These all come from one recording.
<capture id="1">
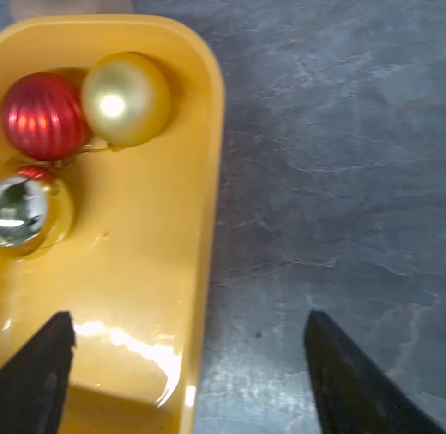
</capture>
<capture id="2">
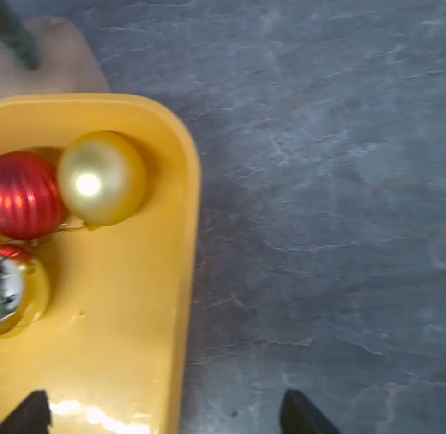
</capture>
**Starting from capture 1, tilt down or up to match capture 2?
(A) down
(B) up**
B

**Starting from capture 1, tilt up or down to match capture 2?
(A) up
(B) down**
A

